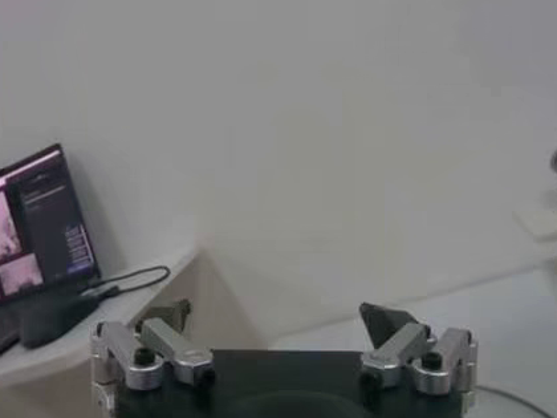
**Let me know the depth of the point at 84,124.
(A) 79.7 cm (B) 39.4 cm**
A

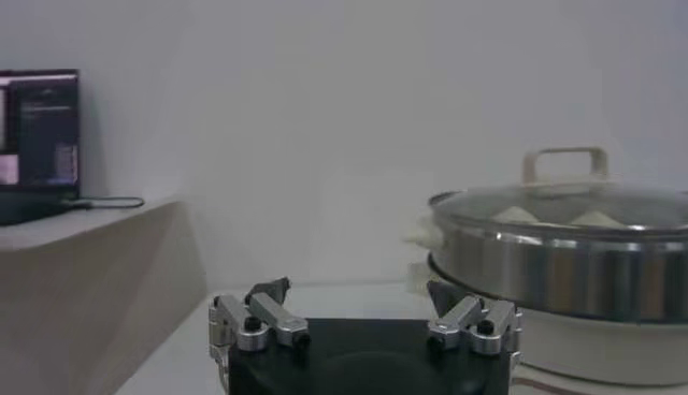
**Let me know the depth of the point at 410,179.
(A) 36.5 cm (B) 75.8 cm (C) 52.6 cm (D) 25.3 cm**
B

